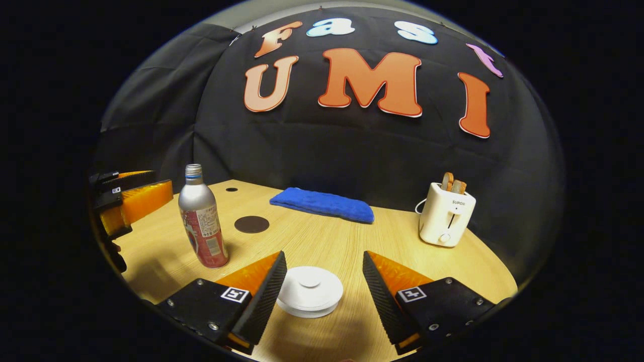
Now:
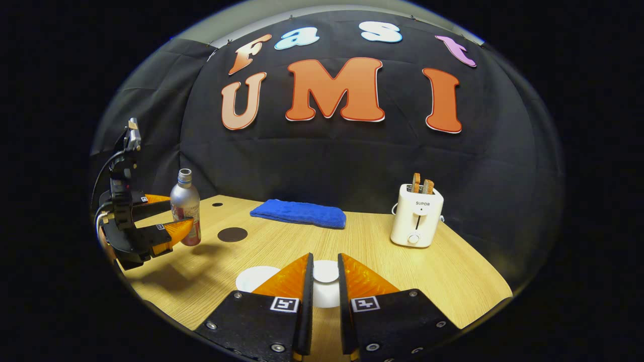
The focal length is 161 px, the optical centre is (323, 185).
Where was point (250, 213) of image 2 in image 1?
[270, 201]
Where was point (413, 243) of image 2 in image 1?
[443, 242]
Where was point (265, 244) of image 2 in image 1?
[291, 236]
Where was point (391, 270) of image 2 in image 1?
[425, 267]
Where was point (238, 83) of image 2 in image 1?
[265, 66]
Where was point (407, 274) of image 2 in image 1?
[439, 272]
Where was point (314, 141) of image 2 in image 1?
[346, 130]
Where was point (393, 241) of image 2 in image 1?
[422, 239]
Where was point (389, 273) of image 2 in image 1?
[423, 270]
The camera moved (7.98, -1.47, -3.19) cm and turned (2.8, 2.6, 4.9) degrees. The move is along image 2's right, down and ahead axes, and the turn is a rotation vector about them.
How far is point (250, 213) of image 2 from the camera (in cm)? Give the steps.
In image 1: (270, 201)
Lens distortion: too large to triangulate
Depth by eye ≈ 61.2 cm
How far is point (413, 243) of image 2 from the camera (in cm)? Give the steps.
In image 1: (443, 242)
Lens distortion: too large to triangulate
Depth by eye ≈ 36.2 cm
